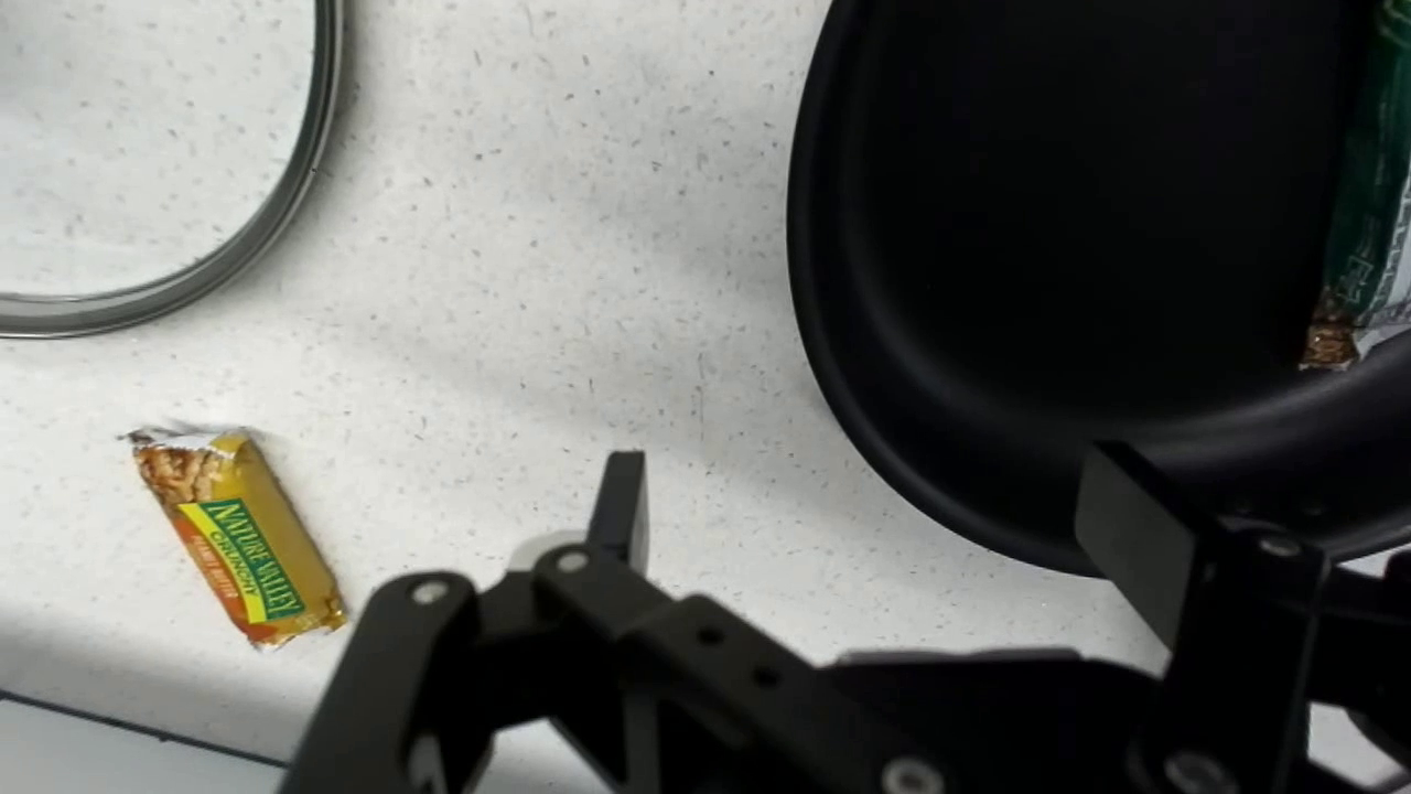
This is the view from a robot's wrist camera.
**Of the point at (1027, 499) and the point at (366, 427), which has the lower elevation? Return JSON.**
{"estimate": "point at (366, 427)"}

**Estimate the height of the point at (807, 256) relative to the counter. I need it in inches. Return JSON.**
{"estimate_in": 2.4}

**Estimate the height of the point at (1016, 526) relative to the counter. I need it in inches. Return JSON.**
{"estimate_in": 2.2}

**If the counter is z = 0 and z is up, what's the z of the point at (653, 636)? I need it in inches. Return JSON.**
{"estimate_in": 7.8}

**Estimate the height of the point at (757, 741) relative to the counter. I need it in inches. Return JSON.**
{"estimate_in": 8.3}

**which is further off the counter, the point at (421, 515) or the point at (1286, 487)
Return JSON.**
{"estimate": "point at (1286, 487)"}

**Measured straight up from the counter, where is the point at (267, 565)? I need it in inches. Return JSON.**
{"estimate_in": 1.0}

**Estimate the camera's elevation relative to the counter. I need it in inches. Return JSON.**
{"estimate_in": 10.1}

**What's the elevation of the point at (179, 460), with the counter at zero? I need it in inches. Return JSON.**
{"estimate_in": 0.7}

